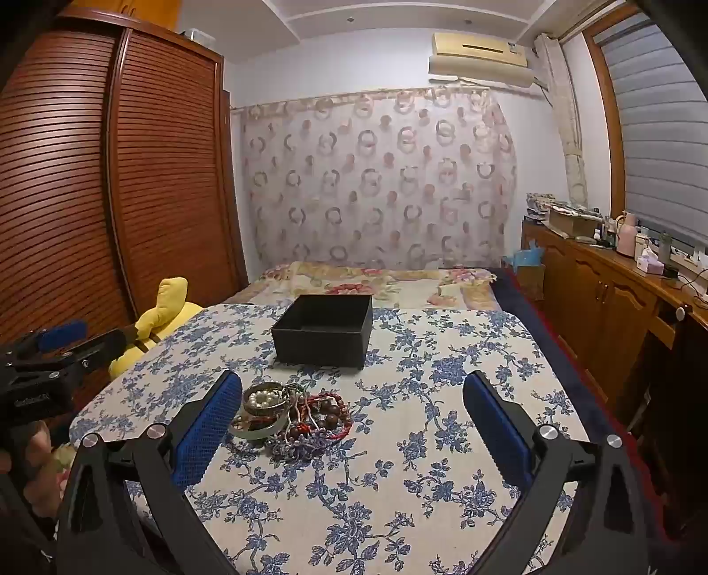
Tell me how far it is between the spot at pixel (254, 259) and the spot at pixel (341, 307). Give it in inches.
87.8 in
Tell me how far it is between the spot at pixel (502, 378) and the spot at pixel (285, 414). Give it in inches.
10.8 in
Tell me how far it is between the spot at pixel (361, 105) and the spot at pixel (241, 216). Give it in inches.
56.4 in
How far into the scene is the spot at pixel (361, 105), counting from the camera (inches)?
71.0 in
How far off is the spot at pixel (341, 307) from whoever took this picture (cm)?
46.8 cm
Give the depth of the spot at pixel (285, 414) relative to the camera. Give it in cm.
26.4 cm
